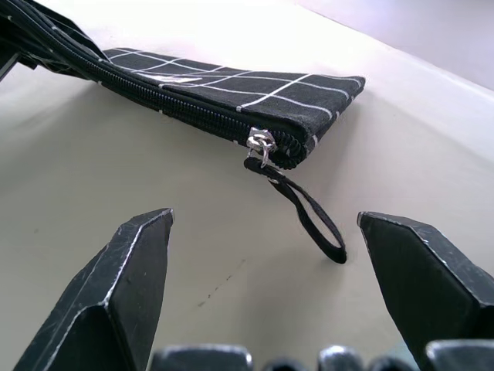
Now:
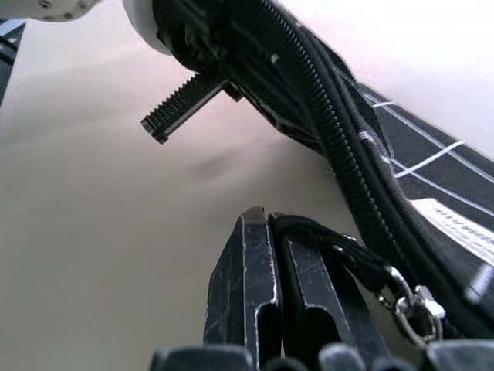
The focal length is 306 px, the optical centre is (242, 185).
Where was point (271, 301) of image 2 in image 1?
on the gripper
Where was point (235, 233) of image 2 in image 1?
on the gripper
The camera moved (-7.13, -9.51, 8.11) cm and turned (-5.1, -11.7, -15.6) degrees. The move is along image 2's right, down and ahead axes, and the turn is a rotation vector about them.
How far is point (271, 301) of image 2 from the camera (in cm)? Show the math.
Same point in image 1: it moves with the camera, so can't triangulate
Estimated depth: about 5.7 cm
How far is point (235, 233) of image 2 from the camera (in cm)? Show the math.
Same point in image 1: it moves with the camera, so can't triangulate
Estimated depth: about 7.5 cm
